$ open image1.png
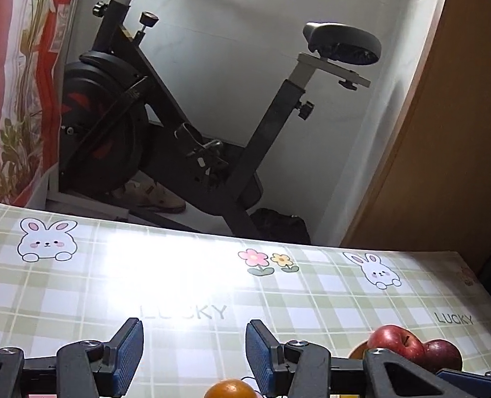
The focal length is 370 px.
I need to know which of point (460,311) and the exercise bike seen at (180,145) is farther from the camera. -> The exercise bike seen at (180,145)
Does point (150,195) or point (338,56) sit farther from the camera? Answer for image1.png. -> Point (150,195)
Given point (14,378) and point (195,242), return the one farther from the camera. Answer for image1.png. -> Point (195,242)
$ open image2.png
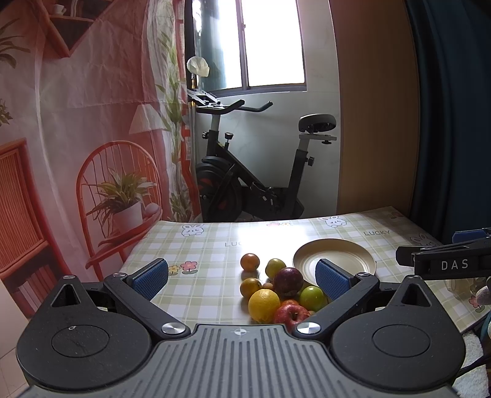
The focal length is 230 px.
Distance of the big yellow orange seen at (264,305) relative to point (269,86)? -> 155.1 centimeters
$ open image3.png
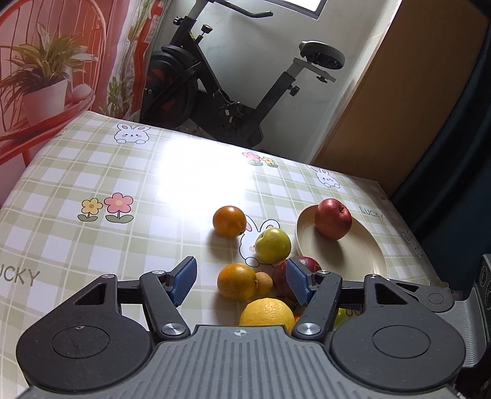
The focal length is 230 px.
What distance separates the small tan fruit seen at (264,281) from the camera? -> 24.5 centimeters
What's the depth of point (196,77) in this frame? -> 97.1 centimeters
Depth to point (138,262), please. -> 23.1 centimeters
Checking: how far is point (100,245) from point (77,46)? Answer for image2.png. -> 67.4 centimeters
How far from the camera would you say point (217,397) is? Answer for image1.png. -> 23.8 centimeters
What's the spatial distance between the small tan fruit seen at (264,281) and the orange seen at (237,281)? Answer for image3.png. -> 4.0 centimeters
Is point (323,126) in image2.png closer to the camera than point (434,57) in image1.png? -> No
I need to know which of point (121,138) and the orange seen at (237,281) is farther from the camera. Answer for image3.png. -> Point (121,138)
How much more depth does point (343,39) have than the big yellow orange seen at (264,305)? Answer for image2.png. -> 25.3 centimeters
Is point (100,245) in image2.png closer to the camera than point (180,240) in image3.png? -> No
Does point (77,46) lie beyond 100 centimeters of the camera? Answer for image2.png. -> No
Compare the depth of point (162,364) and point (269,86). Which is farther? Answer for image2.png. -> Point (269,86)
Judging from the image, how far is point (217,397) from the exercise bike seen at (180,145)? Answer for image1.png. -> 70.0 centimeters
